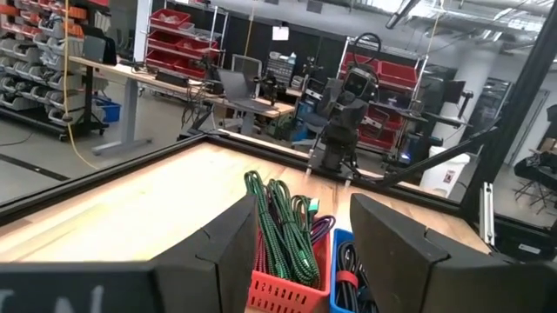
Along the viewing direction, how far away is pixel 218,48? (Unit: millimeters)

4799

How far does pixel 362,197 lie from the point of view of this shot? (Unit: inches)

4.0

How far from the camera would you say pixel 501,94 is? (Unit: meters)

3.970

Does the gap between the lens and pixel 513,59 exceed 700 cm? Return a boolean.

false

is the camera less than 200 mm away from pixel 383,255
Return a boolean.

true

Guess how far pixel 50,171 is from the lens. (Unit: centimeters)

211.1

